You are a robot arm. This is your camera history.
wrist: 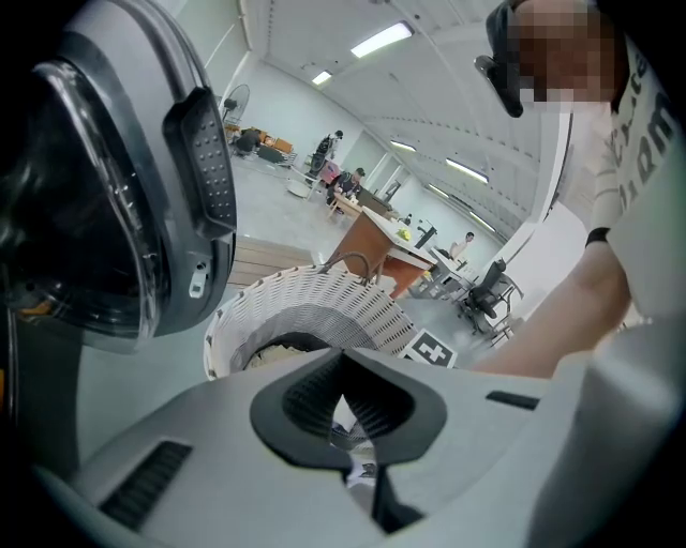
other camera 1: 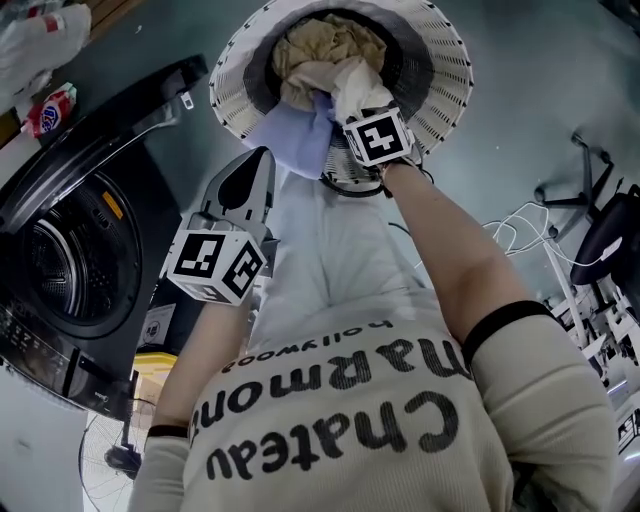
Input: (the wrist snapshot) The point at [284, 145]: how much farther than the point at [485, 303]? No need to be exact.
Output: Around 7 feet
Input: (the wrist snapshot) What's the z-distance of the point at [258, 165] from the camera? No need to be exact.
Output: Around 11 feet
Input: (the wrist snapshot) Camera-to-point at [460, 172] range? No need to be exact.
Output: Around 12 feet
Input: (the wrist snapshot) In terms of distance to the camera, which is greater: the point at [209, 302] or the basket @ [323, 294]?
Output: The basket @ [323, 294]
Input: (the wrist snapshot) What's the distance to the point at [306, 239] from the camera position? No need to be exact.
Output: Around 6 feet
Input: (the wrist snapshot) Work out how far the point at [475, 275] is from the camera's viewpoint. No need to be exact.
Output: Around 9 feet
